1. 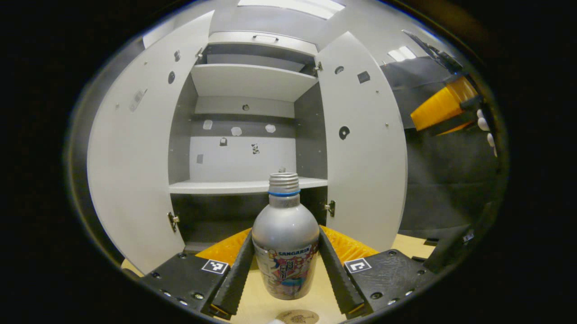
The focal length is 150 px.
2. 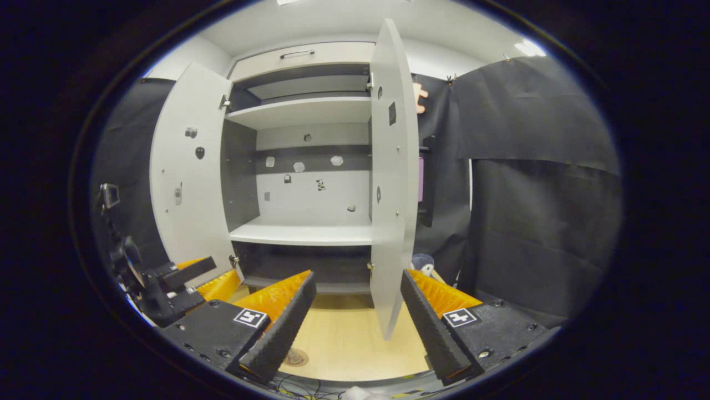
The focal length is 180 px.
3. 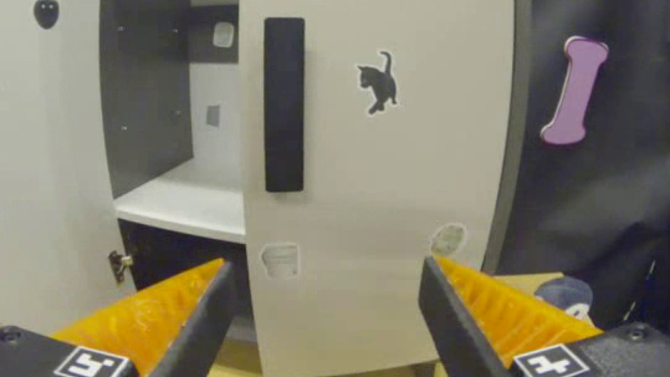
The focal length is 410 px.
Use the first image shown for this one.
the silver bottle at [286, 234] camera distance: 0.093 m
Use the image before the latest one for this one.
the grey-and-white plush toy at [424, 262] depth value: 0.582 m
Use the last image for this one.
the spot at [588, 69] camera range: 0.766 m
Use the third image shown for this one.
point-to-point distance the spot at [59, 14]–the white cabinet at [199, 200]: 0.353 m
